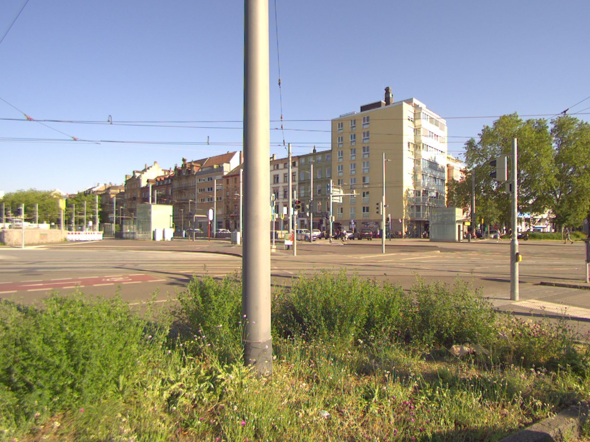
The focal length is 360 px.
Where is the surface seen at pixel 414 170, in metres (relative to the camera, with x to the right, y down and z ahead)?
(21.74, -8.88, 65.46)

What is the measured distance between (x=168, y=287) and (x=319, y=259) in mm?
8968

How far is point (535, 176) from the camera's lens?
66037mm

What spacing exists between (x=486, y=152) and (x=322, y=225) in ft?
109

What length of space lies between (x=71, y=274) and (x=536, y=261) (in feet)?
59.3

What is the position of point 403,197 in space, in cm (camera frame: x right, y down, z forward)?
(1913, -396, 6323)

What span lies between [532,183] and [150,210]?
182 feet

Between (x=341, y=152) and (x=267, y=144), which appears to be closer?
(x=267, y=144)

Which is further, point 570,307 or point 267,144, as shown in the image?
point 570,307

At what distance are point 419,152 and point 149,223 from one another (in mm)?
46835

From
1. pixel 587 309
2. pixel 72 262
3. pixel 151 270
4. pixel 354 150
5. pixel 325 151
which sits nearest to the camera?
pixel 587 309

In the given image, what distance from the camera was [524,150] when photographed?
52.0 m

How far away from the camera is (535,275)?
1141cm

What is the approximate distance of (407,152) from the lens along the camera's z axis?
64.6 m

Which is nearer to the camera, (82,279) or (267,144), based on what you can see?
(267,144)

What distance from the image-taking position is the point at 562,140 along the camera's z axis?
60.0 meters

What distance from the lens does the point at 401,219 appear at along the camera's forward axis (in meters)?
62.6

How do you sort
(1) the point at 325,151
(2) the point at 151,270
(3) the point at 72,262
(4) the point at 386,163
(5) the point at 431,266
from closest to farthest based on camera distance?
(2) the point at 151,270 → (5) the point at 431,266 → (3) the point at 72,262 → (4) the point at 386,163 → (1) the point at 325,151

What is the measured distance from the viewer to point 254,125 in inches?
141

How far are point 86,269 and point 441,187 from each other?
70.0m

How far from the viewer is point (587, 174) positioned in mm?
54683

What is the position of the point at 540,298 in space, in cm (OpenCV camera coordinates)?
(535, 161, 772)

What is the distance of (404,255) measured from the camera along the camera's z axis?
19035 mm
